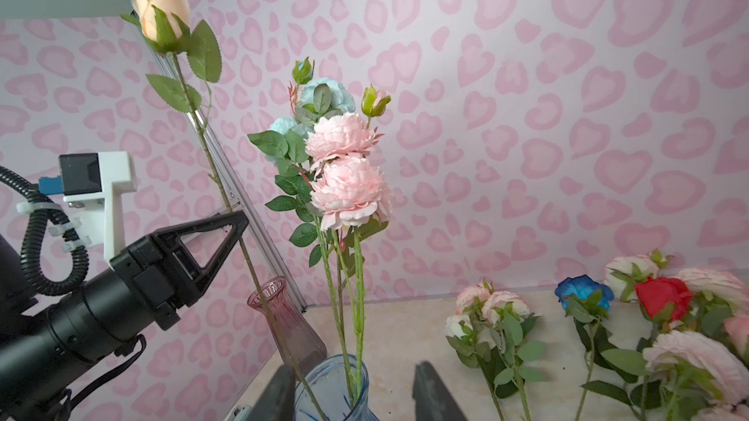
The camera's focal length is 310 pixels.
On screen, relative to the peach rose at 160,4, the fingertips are lower.
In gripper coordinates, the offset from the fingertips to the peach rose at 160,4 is 0.132 metres to the left, 0.108 metres up and 0.193 metres forward.
